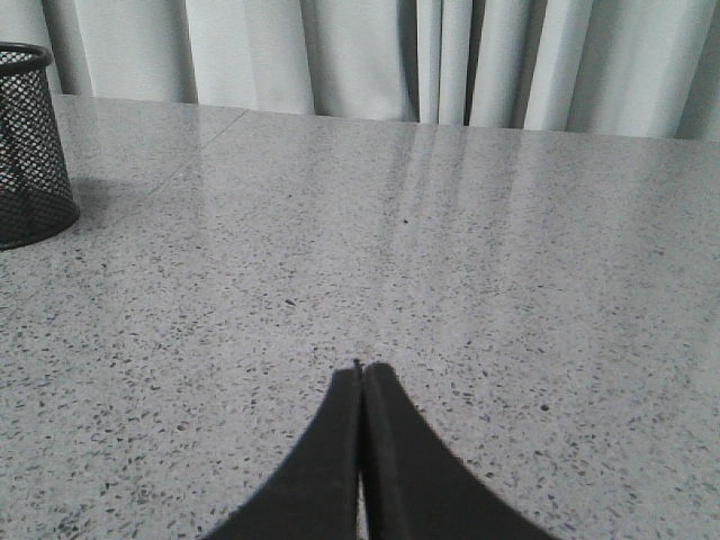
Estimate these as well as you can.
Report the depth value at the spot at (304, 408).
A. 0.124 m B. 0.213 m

B

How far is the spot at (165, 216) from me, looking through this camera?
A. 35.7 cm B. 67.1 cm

A

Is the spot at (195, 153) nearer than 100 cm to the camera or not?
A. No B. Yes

B

